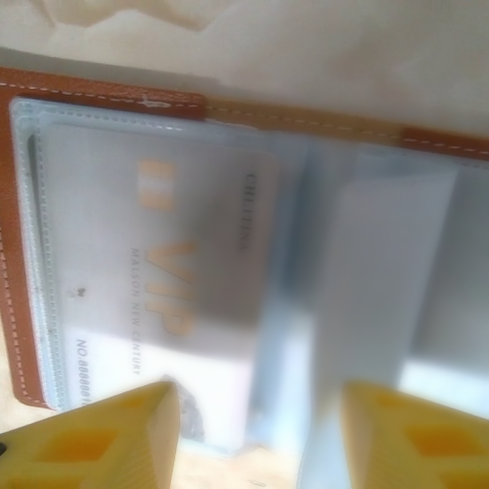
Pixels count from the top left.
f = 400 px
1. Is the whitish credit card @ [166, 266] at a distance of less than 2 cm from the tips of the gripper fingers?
no
